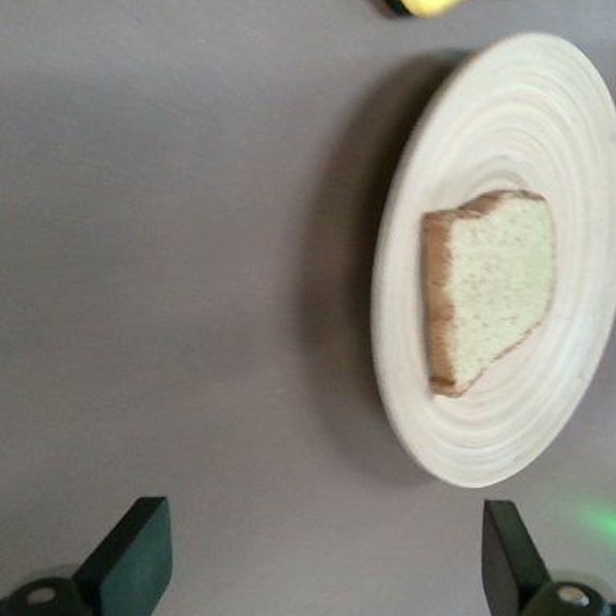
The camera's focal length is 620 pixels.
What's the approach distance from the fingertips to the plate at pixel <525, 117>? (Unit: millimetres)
267 mm or so.
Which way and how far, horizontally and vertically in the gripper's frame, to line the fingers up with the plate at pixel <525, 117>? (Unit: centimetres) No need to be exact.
Move the gripper 12 cm right and 17 cm up.
